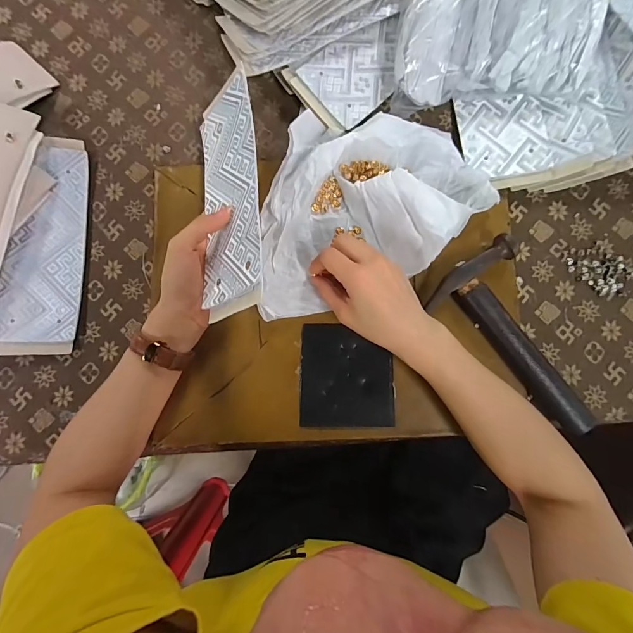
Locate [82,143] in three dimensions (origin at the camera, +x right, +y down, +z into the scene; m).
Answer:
(-0.274, -0.203, 0.415)

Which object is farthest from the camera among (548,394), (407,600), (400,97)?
(400,97)

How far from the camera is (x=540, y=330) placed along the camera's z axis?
0.396m

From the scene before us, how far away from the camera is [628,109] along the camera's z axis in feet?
1.241

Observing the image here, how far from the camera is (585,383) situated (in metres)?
0.389

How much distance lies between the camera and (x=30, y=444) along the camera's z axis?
384 millimetres

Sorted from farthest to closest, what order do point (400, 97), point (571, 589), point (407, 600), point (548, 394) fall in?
point (400, 97)
point (548, 394)
point (407, 600)
point (571, 589)

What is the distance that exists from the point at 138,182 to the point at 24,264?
0.155 m

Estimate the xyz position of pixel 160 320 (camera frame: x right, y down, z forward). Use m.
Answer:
(-0.149, 0.004, 0.338)

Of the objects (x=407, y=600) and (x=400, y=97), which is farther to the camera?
(x=400, y=97)

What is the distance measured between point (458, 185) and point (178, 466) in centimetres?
111.4

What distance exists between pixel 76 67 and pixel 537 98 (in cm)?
54.8

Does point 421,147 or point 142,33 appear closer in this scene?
point 421,147

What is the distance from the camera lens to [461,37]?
1.297ft

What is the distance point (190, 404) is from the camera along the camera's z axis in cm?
38.1

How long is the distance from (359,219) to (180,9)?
35.1 cm

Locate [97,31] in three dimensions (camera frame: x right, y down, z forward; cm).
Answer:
(-27.0, -35.2, 43.7)

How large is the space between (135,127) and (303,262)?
0.265 meters

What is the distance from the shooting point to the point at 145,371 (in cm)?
33.9

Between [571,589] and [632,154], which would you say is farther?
[632,154]

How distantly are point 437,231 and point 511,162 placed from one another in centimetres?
14.9

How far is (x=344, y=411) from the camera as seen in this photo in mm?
380

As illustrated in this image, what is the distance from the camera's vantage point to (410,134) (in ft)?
1.269
